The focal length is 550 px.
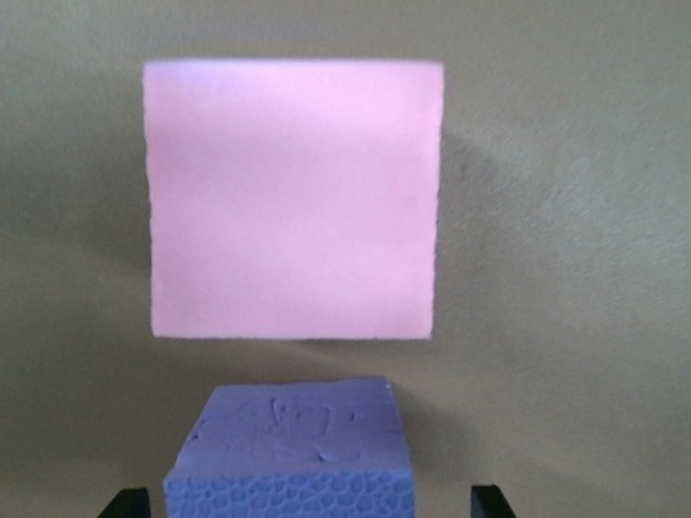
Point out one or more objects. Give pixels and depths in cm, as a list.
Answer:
- purple foam cube [293, 505]: 12.1 cm

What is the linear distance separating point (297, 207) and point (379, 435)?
0.064 meters

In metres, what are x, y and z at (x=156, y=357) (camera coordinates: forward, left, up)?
(0.184, 0.063, -0.033)

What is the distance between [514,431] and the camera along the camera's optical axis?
7.30 inches

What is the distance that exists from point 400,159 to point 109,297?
4.52 inches

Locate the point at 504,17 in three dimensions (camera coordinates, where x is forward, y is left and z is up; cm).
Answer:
(16.9, -4.8, 7.2)

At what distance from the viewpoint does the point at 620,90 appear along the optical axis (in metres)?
0.171

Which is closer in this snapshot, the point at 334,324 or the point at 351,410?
the point at 334,324

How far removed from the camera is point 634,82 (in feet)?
0.560

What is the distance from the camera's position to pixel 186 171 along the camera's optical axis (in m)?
0.117

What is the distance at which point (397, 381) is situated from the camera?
0.184 meters

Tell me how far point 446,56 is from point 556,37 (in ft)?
0.109

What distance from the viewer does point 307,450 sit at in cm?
13.4

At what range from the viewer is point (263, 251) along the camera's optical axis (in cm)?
11.9

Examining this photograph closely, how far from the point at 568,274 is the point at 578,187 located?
0.091 ft

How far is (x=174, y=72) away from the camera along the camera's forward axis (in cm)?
11.5

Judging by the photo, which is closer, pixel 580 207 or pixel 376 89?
pixel 376 89

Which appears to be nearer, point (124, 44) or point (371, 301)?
point (371, 301)
